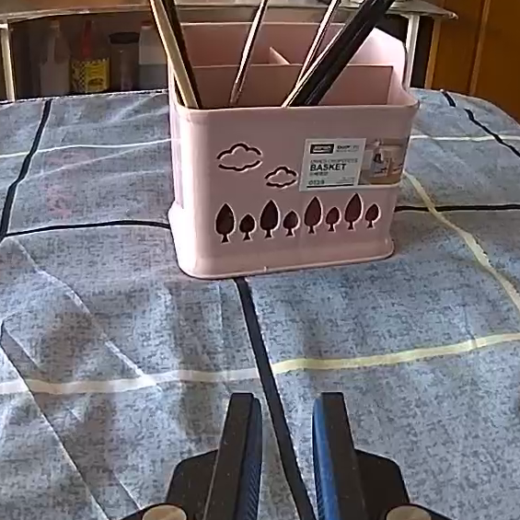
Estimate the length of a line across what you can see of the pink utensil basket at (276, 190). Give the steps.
Actual size ≈ 14.2 cm
Edges: (172, 150), (406, 148)
Apparent size = √((406 - 172)² + (150 - 148)²) = 234 px
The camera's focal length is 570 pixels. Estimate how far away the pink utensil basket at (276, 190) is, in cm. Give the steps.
Distance = focal length × actual size / apparent size = 570 × 14.2 / 234 = 34.6 cm
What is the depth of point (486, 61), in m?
1.524
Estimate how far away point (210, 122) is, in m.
0.297
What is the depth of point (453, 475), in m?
0.238
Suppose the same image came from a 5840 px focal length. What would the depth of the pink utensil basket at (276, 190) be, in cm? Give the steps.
Distance = focal length × actual size / apparent size = 5840 × 14.2 / 234 = 354.4 cm
